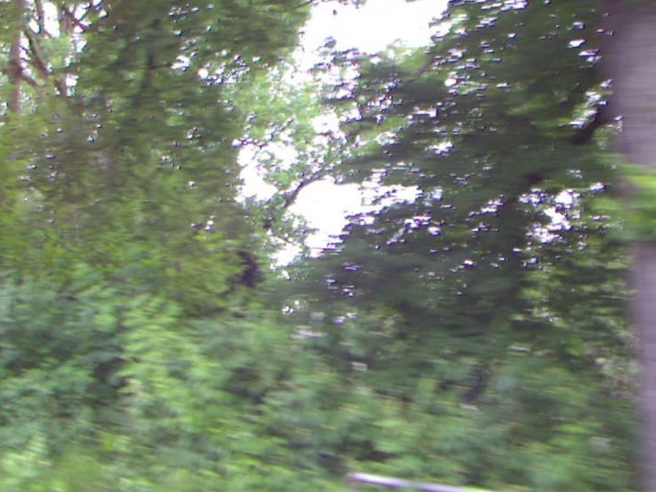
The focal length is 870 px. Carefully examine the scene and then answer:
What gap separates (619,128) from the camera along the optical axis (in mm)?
3666

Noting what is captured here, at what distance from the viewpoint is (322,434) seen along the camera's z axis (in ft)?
16.3

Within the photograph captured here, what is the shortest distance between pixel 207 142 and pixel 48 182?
2.04 meters

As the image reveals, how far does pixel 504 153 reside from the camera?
5620 mm

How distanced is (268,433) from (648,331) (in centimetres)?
267

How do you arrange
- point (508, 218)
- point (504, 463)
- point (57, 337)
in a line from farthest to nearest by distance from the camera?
point (57, 337), point (508, 218), point (504, 463)

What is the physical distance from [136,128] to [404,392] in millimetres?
3409

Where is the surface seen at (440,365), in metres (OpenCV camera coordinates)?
(0.76, 0.78, 5.87)

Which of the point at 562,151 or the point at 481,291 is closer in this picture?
the point at 562,151

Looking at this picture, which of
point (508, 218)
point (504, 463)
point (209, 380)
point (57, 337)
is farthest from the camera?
point (57, 337)

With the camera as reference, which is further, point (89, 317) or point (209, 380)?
point (89, 317)

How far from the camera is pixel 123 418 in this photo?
240 inches

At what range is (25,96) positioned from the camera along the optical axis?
46.0ft

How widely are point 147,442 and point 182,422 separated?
944 mm

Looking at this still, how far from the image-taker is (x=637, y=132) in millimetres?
3532

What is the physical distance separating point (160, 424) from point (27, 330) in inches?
62.4

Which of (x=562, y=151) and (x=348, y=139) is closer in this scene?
(x=562, y=151)

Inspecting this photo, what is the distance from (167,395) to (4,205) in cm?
688

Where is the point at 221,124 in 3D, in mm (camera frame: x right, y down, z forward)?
(-899, -966, 7449)

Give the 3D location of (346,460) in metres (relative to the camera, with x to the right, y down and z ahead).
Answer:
(0.11, 1.21, 5.00)

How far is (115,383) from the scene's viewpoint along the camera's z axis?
6349 mm

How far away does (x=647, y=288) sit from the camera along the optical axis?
343cm

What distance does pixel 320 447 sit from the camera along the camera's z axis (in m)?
5.23
